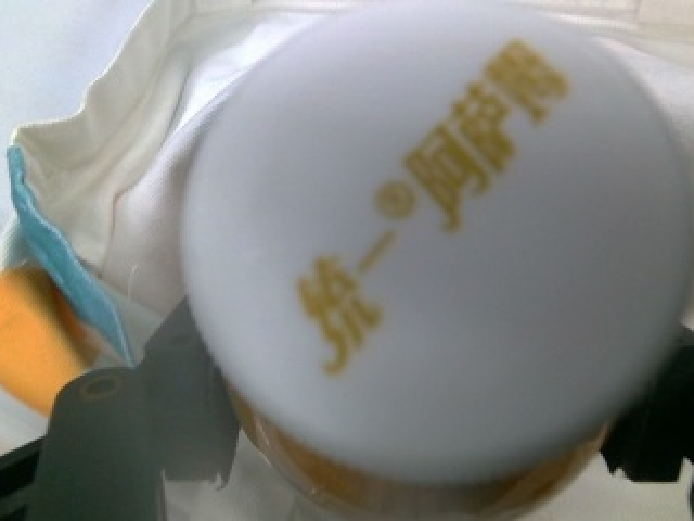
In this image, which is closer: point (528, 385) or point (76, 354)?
point (528, 385)

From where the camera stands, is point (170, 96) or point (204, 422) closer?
point (204, 422)

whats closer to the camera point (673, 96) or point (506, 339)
point (506, 339)

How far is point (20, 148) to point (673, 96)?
6.9 inches

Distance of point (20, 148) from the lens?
5.2 inches

